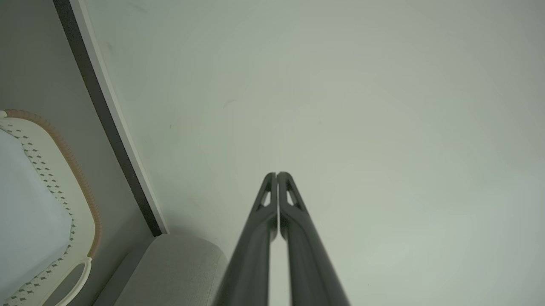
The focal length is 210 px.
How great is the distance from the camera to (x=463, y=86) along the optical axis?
1.645ft

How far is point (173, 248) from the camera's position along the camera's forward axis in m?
0.644

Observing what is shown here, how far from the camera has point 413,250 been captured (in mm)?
834

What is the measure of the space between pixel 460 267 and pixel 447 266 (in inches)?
2.44

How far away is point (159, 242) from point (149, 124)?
1.245 ft

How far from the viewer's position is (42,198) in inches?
14.33

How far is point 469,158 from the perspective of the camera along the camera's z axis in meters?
0.602

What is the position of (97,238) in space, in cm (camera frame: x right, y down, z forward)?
(-35.3, 15.4, 40.3)

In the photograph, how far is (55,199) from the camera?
0.381m

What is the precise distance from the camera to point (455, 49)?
460mm

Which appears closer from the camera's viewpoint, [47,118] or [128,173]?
[47,118]

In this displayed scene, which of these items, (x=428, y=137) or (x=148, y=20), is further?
(x=428, y=137)

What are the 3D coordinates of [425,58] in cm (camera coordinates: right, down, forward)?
(35.9, -24.3, 47.6)

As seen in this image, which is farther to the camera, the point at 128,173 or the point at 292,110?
the point at 128,173

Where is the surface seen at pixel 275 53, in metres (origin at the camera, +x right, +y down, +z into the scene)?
(0.007, -0.255, 0.484)

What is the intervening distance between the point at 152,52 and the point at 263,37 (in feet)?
0.880

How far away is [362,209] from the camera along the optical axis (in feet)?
2.416

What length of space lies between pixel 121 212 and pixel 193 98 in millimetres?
461

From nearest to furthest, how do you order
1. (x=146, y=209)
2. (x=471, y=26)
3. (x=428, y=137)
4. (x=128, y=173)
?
1. (x=471, y=26)
2. (x=428, y=137)
3. (x=128, y=173)
4. (x=146, y=209)

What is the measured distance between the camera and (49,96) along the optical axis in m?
0.440

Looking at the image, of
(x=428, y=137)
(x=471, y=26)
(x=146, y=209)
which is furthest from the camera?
(x=146, y=209)

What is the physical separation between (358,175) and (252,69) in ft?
1.472

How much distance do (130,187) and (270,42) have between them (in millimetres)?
652
